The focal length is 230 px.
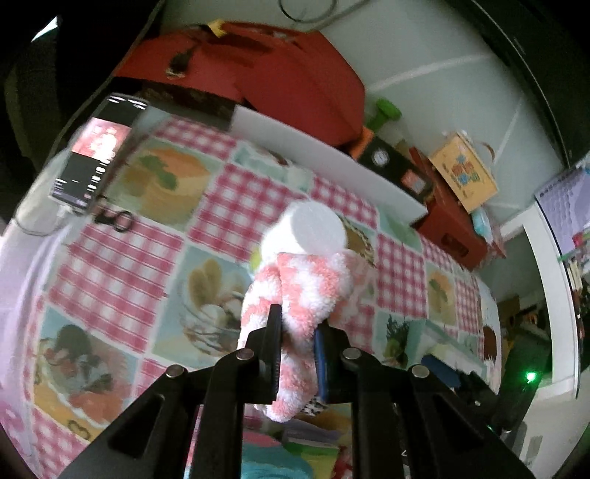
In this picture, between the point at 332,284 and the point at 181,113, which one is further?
the point at 181,113

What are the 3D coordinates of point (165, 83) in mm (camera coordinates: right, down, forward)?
(-226, -299, 265)

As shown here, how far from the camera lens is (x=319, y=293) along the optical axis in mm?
102

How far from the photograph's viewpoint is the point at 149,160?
0.743 feet

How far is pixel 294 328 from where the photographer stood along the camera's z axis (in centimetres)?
10.0

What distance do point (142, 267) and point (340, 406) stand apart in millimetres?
253

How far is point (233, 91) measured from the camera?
0.962ft

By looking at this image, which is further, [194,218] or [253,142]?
[253,142]

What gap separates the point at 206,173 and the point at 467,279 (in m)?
0.60

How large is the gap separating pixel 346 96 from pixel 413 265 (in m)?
0.33

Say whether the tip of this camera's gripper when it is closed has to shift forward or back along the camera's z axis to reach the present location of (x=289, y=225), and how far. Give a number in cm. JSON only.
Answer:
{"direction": "forward", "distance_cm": 2.2}

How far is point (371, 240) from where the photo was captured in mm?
330

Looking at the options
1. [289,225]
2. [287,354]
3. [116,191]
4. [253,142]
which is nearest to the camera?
[287,354]

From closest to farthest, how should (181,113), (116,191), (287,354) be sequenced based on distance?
1. (287,354)
2. (116,191)
3. (181,113)

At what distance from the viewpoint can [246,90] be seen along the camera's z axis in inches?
11.16

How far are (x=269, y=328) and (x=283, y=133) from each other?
32.3 centimetres

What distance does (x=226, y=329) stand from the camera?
200 mm

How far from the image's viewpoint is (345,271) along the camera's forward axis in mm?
113

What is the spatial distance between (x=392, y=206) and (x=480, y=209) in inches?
16.29

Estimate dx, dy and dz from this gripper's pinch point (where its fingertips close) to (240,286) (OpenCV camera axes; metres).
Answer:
(-0.054, -0.002, 0.094)

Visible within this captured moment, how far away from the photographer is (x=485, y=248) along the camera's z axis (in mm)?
520

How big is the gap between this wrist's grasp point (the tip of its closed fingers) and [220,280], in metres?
0.11

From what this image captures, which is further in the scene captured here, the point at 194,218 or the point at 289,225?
the point at 194,218

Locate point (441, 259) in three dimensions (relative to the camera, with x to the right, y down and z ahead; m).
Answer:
(0.314, 0.013, 0.410)

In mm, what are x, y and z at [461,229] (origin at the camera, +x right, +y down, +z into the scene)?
(439, -63, 476)

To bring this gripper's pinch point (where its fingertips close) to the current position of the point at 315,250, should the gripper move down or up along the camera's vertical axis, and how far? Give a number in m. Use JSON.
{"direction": "up", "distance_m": 0.037}

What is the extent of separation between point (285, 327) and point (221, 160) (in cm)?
25.0
